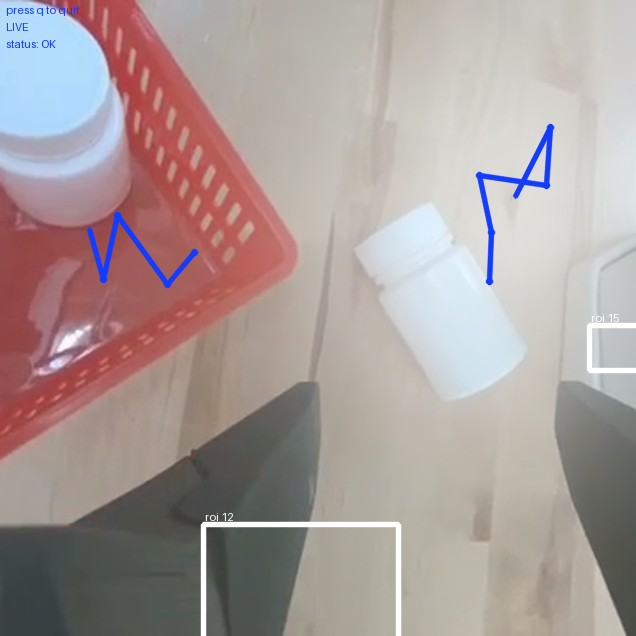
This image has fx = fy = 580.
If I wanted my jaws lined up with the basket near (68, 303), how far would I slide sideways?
Left: 0.124m
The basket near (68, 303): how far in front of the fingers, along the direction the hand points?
0.089m
